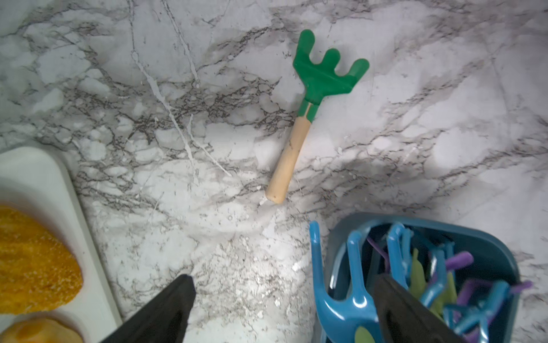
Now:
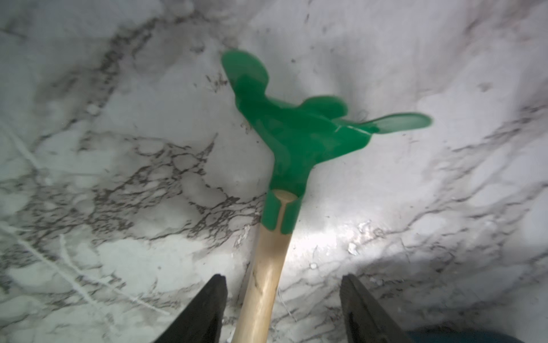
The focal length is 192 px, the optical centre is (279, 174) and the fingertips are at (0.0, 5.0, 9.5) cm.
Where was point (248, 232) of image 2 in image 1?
[286, 130]
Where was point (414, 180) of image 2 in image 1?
[373, 116]
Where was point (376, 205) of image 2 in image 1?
[353, 126]
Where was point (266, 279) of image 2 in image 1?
[296, 142]
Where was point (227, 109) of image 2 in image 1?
[288, 66]
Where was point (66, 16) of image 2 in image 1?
[233, 21]
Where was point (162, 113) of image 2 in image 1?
[259, 64]
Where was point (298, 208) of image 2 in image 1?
[315, 112]
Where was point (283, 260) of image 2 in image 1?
[303, 140]
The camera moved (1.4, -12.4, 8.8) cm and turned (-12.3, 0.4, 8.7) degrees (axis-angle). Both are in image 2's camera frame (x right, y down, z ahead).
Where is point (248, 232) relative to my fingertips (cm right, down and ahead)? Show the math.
Match in image 1: (286, 130)
Lens distortion: small
Without the rotation = (286, 130) rotated by (12.3, -0.4, -8.7) degrees = (275, 83)
Parallax in y = 83 - 232 = -149 px
Pixels from centre = 83 - 174 = -91 px
Depth = (focal length · move down - pixels from centre · move ahead) / parallax = (192 · (-12.4) - (-91) · 8.8) / (-149) = (-2380.8 - (-800.8)) / (-149) = -1580 / (-149) = 10.6 cm
Right of the camera ≈ -1.7 cm
Down from the camera ≈ 3.0 cm
From the fingertips = (right, down, depth) - fingertips = (-1.7, 3.0, 10.6) - (0.0, 5.0, 9.5) = (-1.7, -2.0, 1.1) cm
Is that point where the fingertips would close? no
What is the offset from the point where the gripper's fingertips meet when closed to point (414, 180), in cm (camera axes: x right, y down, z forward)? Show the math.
Match in image 1: (373, 116)
Lens distortion: small
Without the rotation = (373, 116) rotated by (12.3, -0.4, -8.7) degrees = (367, 52)
Parallax in y = 52 - 180 = -128 px
Pixels from centre = 52 - 174 = -122 px
Depth = (focal length · move down - pixels from centre · move ahead) / parallax = (192 · (-12.4) - (-122) · 8.8) / (-128) = (-2380.8 - (-1073.6)) / (-128) = -1307.2 / (-128) = 10.2 cm
Right of the camera = (x - centre x) · depth / focal length = (414 - 279) · 10.2 / 192 = 7.2 cm
Down from the camera = (y - centre y) · depth / focal length = (180 - 174) · 10.2 / 192 = 0.3 cm
From the fingertips = (right, down, depth) - fingertips = (7.2, 0.3, 10.2) - (0.0, 5.0, 9.5) = (7.2, -4.7, 0.7) cm
Is that point where the fingertips would close? no
